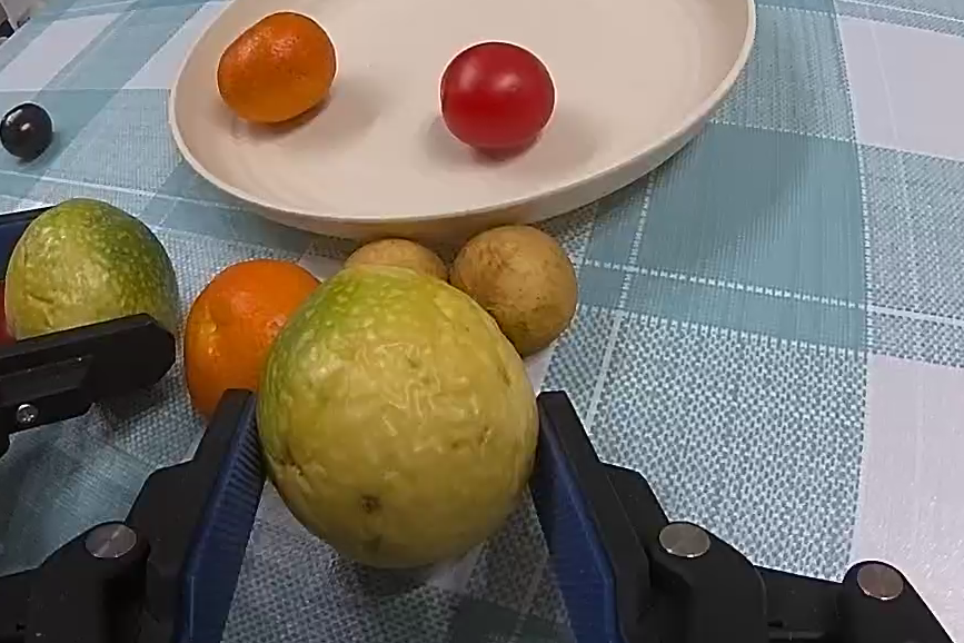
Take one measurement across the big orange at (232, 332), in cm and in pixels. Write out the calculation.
Real span ~ 3.8 cm
Endpoints: (191, 400), (276, 260)
Apparent span = sqrt((276 - 191)**2 + (400 - 260)**2) = 164 px
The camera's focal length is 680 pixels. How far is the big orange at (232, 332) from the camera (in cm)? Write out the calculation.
Depth = focal length * real span / apparent span = 680 * 3.8 / 164 = 15.8 cm
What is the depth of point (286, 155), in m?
0.232
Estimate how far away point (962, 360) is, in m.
0.122
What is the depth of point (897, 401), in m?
0.123
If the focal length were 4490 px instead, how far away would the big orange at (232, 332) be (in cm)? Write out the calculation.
Depth = focal length * real span / apparent span = 4490 * 3.8 / 164 = 104.0 cm
